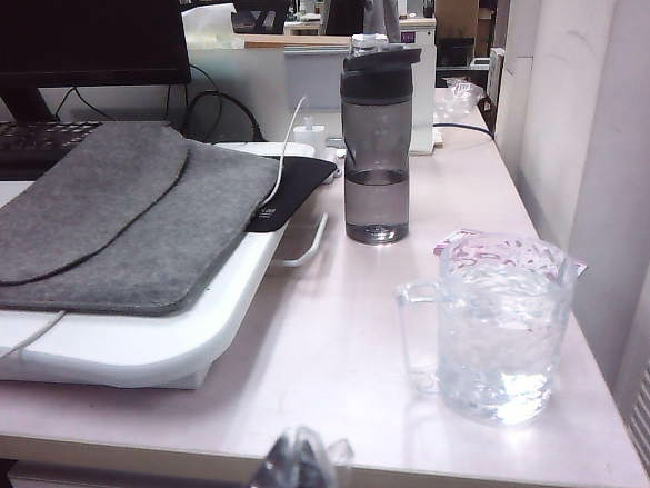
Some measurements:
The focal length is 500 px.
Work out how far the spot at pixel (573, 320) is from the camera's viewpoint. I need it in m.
Around 0.399 meters.
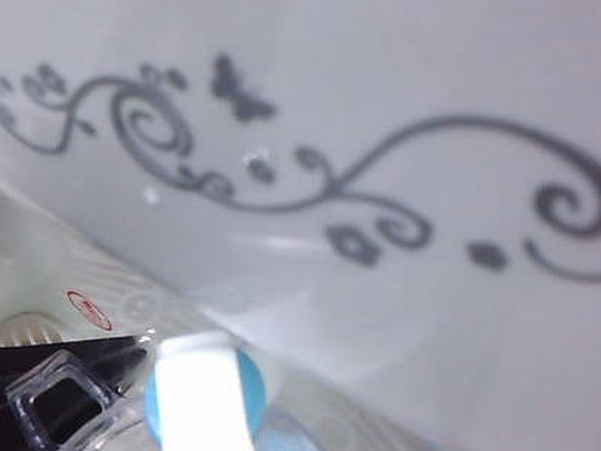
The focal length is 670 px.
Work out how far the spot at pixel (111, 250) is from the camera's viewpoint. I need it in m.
Around 0.105 meters.
